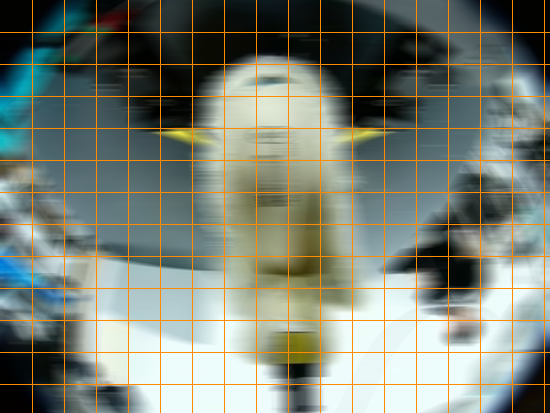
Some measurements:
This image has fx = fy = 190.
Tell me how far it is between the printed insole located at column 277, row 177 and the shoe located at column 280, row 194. About 1.4cm
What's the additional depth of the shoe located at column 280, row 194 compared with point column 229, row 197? About 3.0cm
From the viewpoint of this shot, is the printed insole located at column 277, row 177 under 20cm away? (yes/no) Yes
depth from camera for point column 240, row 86 About 6.8cm
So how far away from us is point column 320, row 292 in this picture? About 14.6cm
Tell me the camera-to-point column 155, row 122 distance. About 6.4cm
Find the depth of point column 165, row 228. About 20.8cm
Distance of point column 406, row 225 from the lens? About 21.5cm
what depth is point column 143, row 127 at About 6.7cm
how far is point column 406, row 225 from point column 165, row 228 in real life About 32.4cm
